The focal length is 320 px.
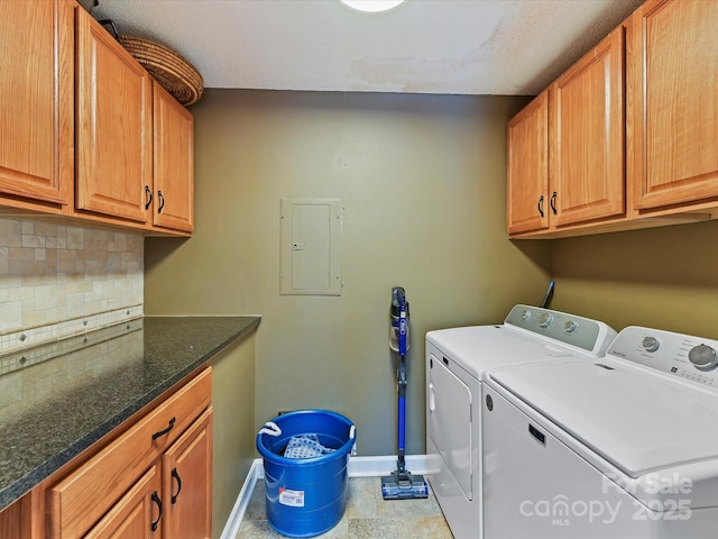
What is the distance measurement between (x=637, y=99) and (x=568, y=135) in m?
0.34

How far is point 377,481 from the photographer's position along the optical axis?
1907 mm

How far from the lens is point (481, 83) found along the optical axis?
1.84 metres

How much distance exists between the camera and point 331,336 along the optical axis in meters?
1.97

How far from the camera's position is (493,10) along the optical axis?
1.30 metres

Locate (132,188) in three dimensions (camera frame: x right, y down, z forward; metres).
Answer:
(-0.97, -0.35, 1.37)

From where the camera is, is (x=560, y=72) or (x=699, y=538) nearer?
(x=699, y=538)

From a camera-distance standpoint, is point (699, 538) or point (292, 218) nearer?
point (699, 538)

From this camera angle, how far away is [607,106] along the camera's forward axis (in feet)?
4.00

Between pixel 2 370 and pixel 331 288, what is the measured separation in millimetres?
1361

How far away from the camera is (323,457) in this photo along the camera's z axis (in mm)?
1452

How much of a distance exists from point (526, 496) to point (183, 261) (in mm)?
1963

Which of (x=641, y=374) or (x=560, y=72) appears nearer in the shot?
(x=641, y=374)

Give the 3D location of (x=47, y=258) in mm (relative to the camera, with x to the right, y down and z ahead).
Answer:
(-1279, -44, 1313)

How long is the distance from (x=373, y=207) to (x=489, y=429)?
4.33 ft

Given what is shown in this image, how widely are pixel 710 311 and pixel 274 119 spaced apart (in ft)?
7.28

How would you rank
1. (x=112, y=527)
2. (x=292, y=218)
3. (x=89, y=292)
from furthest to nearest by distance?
(x=292, y=218), (x=89, y=292), (x=112, y=527)

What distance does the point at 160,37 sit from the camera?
146 cm

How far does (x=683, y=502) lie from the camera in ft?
1.92

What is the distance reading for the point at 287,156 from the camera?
1.94m

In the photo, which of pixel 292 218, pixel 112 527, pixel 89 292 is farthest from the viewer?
pixel 292 218

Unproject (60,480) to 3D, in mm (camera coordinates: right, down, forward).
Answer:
(-570, 401, 610)

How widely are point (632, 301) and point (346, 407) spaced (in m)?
1.60
